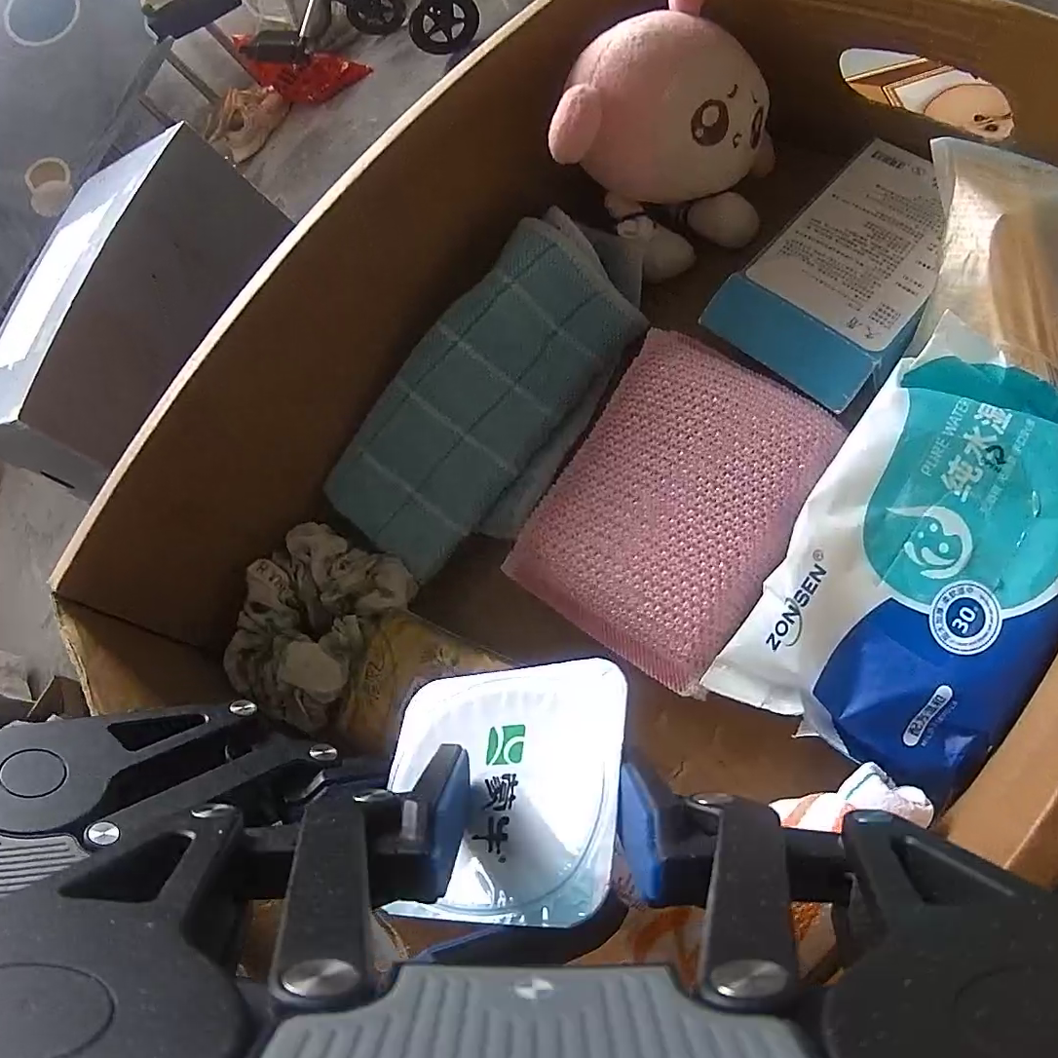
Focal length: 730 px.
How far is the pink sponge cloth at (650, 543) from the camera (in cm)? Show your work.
Physical size ≈ 11.7 cm
Endpoints: (596, 640), (750, 369)
Size in pixels = √((750 − 596)² + (640 − 369)²) = 312 px
Depth = focal length × physical size ÷ size in pixels = 730 × 11.7 ÷ 312 = 27.4 cm
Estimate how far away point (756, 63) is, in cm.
26.3
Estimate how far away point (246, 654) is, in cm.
29.9
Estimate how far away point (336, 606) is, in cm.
29.5
